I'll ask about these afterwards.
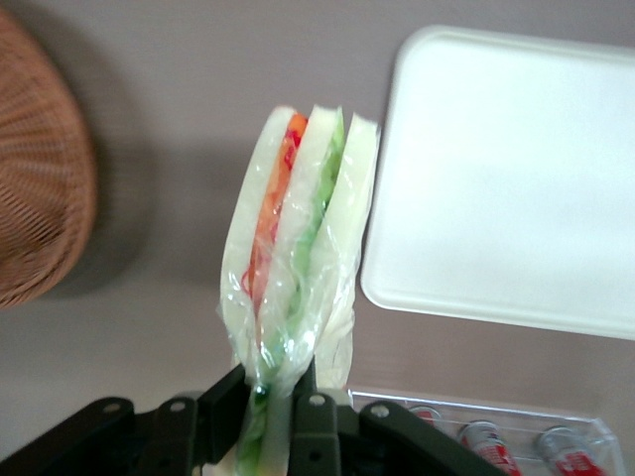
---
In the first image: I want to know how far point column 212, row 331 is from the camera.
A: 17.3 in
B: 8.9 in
A
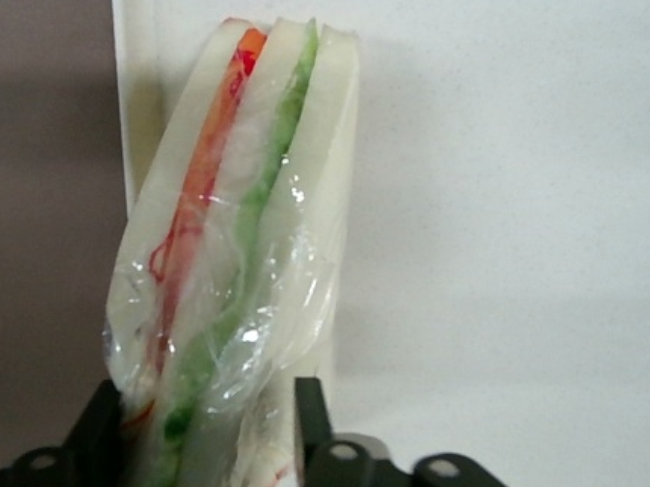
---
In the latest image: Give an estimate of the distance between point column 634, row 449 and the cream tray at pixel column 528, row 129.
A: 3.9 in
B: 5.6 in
B
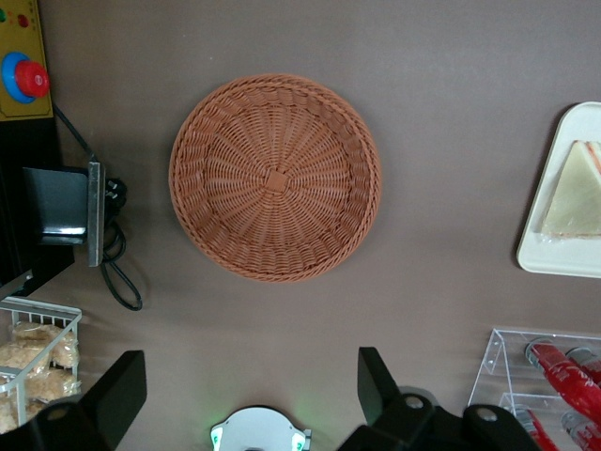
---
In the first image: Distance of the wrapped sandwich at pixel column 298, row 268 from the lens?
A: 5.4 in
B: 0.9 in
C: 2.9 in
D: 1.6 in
A
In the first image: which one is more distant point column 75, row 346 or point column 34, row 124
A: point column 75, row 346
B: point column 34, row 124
A
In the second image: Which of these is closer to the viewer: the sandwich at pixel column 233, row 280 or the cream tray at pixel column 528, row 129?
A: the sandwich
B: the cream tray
A
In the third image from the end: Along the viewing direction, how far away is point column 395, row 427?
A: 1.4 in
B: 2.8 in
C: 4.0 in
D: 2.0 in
C
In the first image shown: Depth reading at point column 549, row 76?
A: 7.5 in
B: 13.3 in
B
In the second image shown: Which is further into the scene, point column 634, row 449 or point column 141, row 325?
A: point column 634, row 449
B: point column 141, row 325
A
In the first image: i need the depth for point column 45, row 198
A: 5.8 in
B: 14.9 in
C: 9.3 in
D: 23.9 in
B
